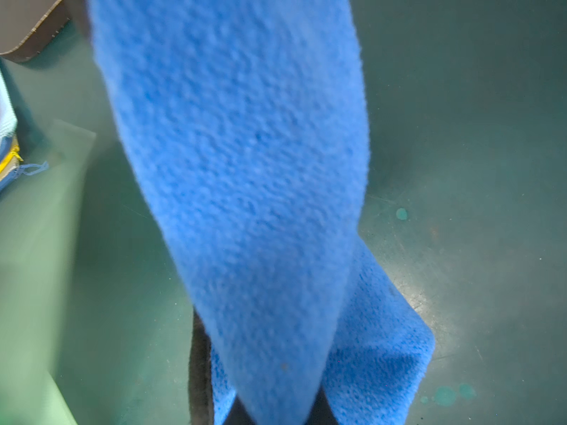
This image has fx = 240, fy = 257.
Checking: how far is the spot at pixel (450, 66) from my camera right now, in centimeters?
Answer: Roughly 21.5 centimeters.
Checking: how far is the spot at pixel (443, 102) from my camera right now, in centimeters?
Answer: Roughly 21.7 centimeters.
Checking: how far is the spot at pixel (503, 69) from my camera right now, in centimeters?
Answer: Roughly 20.9 centimeters.
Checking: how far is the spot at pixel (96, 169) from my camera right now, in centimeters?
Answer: Roughly 27.8 centimeters.
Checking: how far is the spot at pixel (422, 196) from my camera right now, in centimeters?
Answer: Roughly 22.4 centimeters.
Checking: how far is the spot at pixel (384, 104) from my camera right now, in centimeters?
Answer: Roughly 22.4 centimeters.
